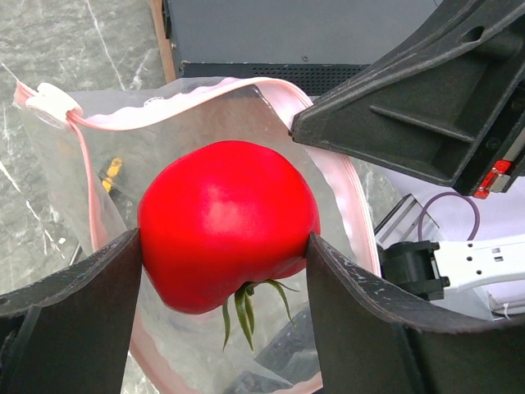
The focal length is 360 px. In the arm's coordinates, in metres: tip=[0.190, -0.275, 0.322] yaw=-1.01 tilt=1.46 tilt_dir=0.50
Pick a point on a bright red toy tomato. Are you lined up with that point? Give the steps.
Bright red toy tomato: pixel (227, 222)
Where the gripper would land if it went straight down: (227, 240)
Error right in the image ≈ -0.011 m
Error up in the image ≈ -0.004 m
Image right, in the arm's axes = (cos(yaw), sin(yaw)) = (cos(-1.01), sin(-1.01)) = (0.532, -0.847)
Image up, in the arm's axes = (-sin(yaw), cos(yaw)) = (0.847, 0.532)
Move = error right × image right + error up × image up = -0.011 × (0.532, -0.847) + (-0.004) × (0.847, 0.532) = (-0.009, 0.007) m
New position = tip + move = (0.190, -0.275) + (-0.009, 0.007) = (0.181, -0.268) m
Distance to move = √((-0.009)² + 0.007²) = 0.011 m
Lined up (within 0.02 m)? 0.011 < 0.02, so yes
